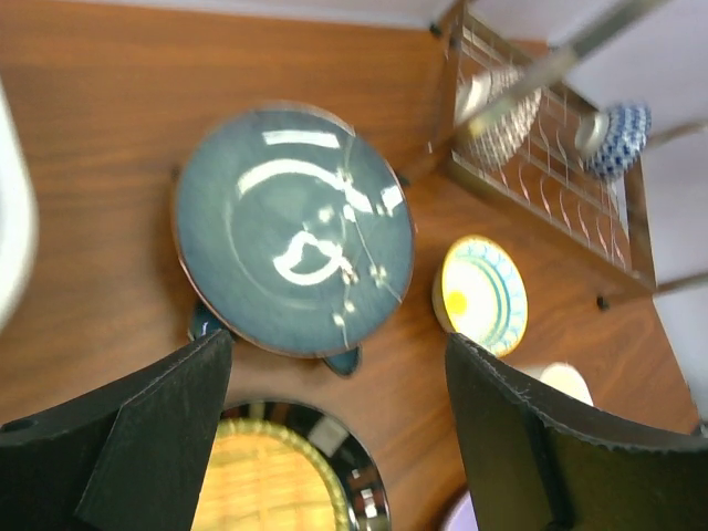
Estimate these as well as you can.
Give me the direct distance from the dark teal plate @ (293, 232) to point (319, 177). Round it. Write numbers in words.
Six centimetres
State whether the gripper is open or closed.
Open
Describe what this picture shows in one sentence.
A gripper's two dark fingers are over a brown wooden surface with a dark teal plate, a small bowl, a round yellow item with a black rim, and a rack holding patterned cups or bowls.
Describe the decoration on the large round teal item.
Thin branches with pale blossoms
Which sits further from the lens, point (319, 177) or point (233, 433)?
Point (319, 177)
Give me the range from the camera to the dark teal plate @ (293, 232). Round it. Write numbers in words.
Thirty-seven centimetres
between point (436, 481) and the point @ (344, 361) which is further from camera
Point (436, 481)
